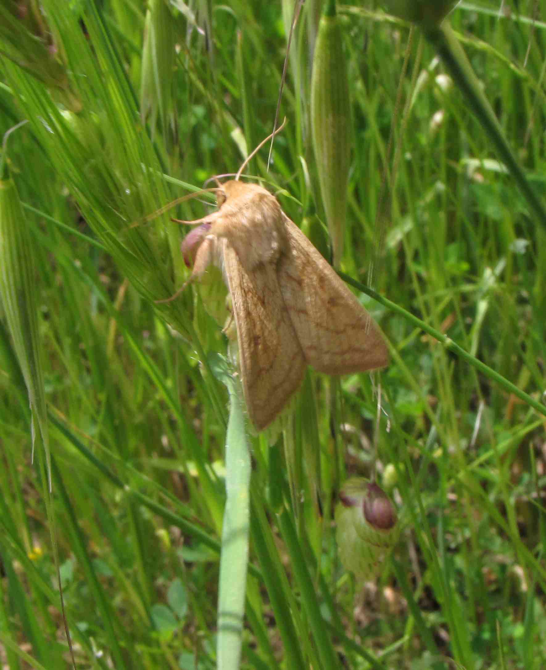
the depth at the surface at (248, 340)? Give it in cm.
8.9 cm
what's the real distance the green seed pod near (365, 528) to the brown moth near (281, 299)
Give it in cm.
2.4 cm
What's the distance to the brown moth near (281, 299) from the camera position? Give it in cm.
9.6 cm
how far away is the surface at (63, 19) from the camera in this shot
Give it in cm.
7.8 cm
Give me the range from the camera to the green seed pod near (365, 528). Give it in cm.
10.0 cm
